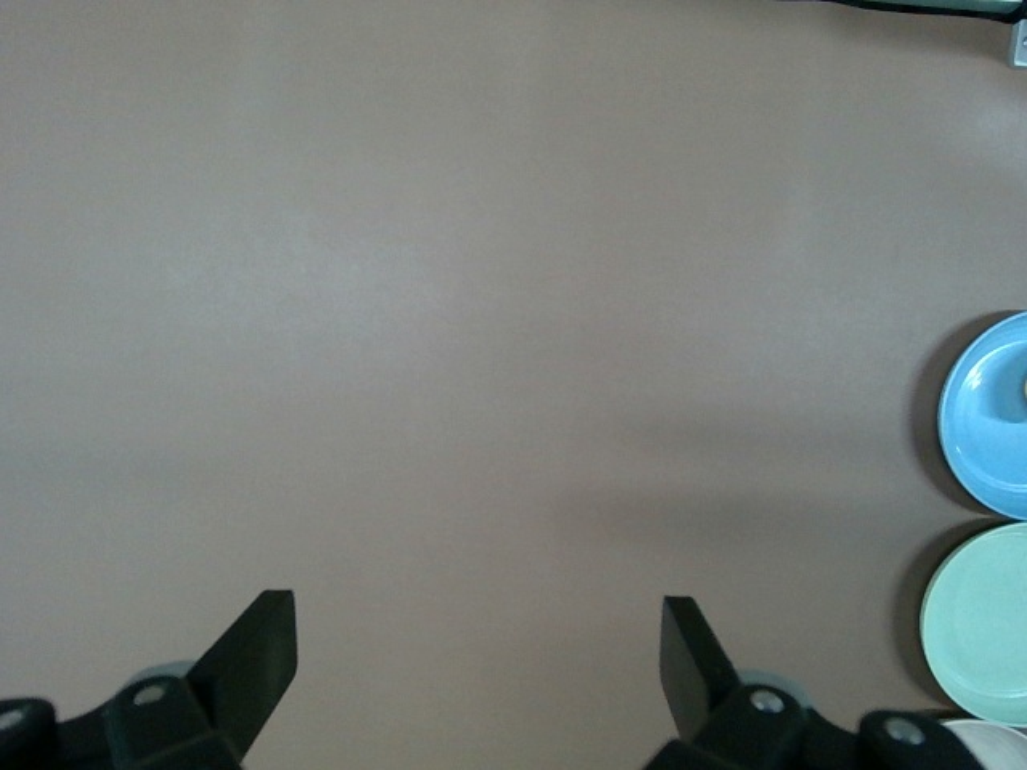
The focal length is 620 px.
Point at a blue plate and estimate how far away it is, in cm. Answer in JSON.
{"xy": [982, 409], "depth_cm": 57.7}
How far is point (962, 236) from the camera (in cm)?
57.9
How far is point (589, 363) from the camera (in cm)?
58.4
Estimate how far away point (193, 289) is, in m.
0.58
